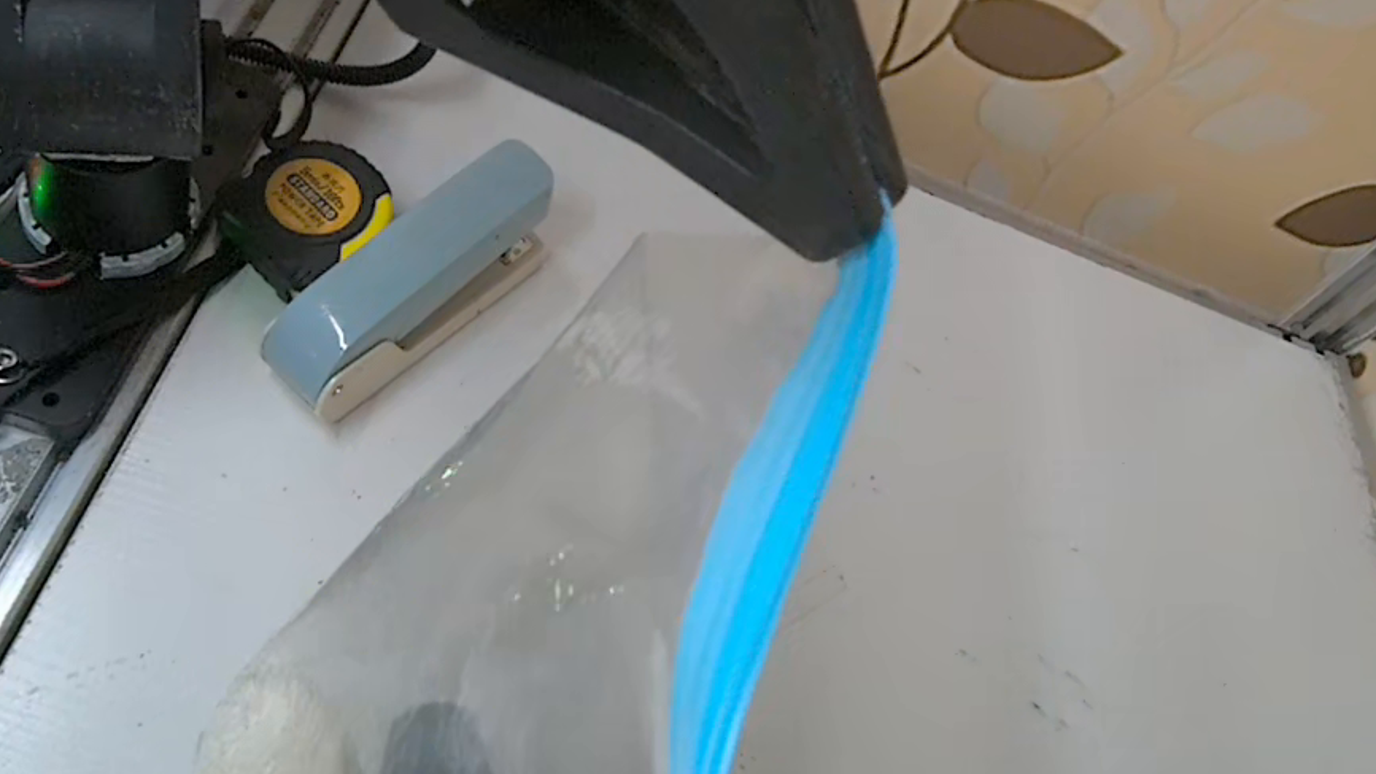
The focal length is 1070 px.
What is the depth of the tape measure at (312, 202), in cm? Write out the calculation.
Actual size ~ 7.1 cm
Opposite edges: (243, 254), (368, 161)
Apparent size = sqrt((368 - 243)**2 + (254 - 161)**2) = 156 px
Distance = focal length * actual size / apparent size = 1070 * 7.1 / 156 = 48.7 cm
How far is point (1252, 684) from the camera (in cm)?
57.8
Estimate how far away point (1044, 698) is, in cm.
52.4
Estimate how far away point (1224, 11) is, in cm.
67.7
